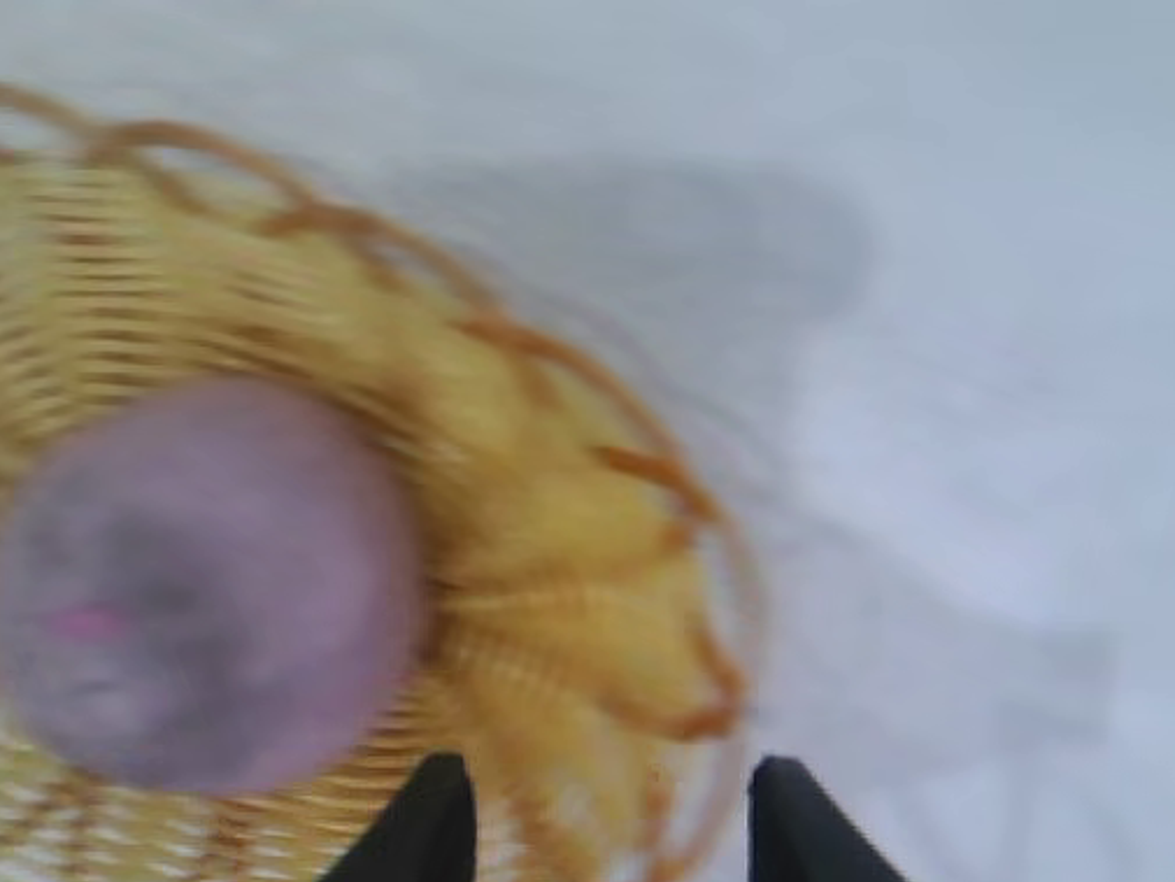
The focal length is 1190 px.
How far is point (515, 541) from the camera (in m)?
0.197
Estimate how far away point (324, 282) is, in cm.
17.6
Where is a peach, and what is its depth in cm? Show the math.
Position in the image: (203, 582)
Opposite edges: (161, 394), (240, 791)
Size in pixels = sqrt((240 - 161)^2 + (791 - 394)^2) = 405 px
True size: about 5.8 cm
Distance from the camera = focal length * true size / size in pixels = 1190 * 5.8 / 405 = 17.0 cm
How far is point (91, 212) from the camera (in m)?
0.178
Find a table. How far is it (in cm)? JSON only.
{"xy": [1078, 280], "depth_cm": 20.9}
